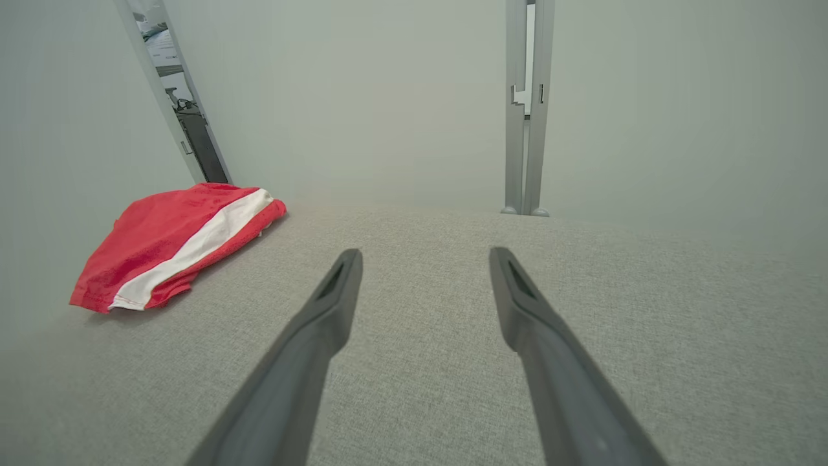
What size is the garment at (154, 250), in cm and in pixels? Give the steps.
Actual span ≈ 23.7 cm
Edges: (83, 306), (236, 187)
Apparent span = √((236 − 83)² + (306 − 187)²) = 194 px
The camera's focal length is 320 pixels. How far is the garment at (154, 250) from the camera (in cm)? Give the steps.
Distance from the camera = focal length × actual span / apparent span = 320 × 23.7 / 194 = 39.1 cm
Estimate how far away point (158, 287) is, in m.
0.350
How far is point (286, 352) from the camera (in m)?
0.070
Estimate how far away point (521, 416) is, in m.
0.196
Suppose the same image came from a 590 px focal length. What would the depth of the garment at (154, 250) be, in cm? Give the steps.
Distance from the camera = focal length × actual span / apparent span = 590 × 23.7 / 194 = 72.1 cm
